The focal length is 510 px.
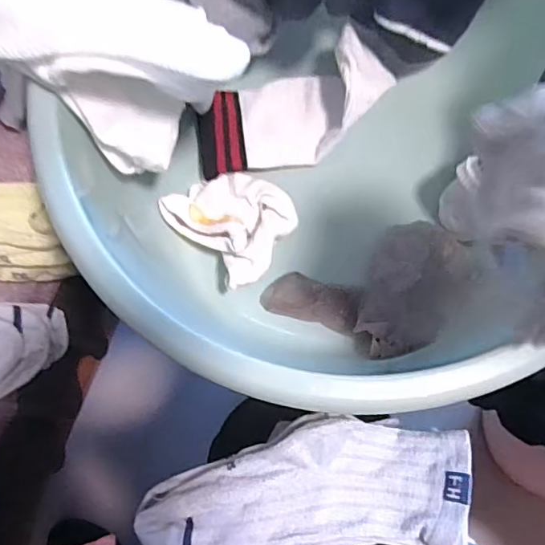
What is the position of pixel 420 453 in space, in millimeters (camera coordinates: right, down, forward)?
(89, 111, 305)

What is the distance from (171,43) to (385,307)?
231 mm

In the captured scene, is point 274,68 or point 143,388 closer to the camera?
point 274,68

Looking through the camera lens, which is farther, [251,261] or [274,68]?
[274,68]

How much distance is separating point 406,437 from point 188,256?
232 millimetres

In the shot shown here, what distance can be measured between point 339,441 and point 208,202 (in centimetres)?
23.5

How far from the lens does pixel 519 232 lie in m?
0.21

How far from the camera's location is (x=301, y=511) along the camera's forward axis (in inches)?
11.34

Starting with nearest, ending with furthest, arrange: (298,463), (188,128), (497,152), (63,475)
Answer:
(497,152) < (298,463) < (188,128) < (63,475)

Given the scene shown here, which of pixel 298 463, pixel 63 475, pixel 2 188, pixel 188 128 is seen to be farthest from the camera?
pixel 63 475

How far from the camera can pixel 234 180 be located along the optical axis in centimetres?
45.0

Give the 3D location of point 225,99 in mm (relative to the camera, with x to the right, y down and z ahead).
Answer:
(-44, -150, 486)

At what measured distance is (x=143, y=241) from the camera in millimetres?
425

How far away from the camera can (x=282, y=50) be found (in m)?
0.51

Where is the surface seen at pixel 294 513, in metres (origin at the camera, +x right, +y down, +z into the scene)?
(0.014, 0.143, 0.288)

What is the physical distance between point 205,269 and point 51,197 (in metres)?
0.17

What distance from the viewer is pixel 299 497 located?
0.951 feet

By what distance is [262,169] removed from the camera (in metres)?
0.46

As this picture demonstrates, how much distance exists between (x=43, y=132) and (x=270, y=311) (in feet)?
0.70

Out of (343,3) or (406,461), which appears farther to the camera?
(343,3)

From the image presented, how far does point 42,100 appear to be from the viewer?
31.2 cm

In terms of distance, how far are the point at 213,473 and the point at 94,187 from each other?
0.805 feet

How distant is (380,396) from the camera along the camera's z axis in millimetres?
296
